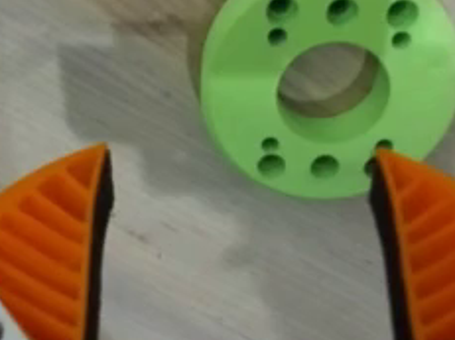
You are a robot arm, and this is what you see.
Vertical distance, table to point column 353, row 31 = 2.0cm.
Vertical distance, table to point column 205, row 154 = 0.0cm.
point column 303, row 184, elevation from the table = 2.0cm.
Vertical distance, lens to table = 23.6cm.
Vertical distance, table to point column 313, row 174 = 1.9cm.
